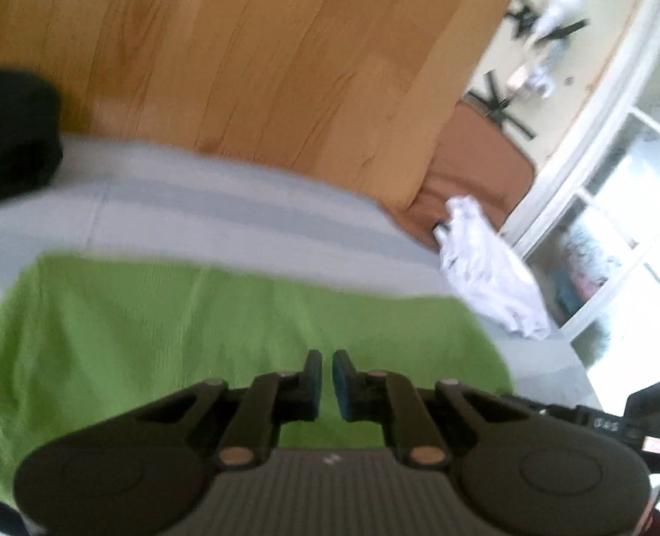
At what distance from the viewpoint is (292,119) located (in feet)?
1.41

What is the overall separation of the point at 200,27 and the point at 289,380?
42.4cm

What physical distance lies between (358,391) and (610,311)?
30.25 inches

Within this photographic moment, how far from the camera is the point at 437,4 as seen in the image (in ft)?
1.16

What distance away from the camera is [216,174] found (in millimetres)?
387

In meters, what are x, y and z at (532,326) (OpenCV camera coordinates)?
(0.309, 0.087, 0.435)

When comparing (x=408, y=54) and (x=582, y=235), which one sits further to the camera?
(x=582, y=235)

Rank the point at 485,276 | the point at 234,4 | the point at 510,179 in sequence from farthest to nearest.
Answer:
1. the point at 510,179
2. the point at 485,276
3. the point at 234,4

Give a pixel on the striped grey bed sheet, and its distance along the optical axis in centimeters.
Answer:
(219, 210), 33.3 centimeters

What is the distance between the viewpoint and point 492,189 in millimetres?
630

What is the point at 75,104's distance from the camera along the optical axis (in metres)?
0.31

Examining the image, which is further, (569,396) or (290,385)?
(569,396)

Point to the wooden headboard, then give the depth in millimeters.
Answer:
(258, 71), 374 millimeters

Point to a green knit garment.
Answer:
(219, 332)

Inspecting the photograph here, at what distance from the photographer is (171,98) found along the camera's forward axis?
360 millimetres

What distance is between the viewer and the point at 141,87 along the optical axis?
1.103ft

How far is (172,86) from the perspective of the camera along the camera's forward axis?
0.35m

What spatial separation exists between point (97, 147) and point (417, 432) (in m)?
0.45

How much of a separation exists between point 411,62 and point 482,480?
513 mm

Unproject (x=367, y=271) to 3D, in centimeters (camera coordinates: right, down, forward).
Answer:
(4.1, 0.4, 36.8)
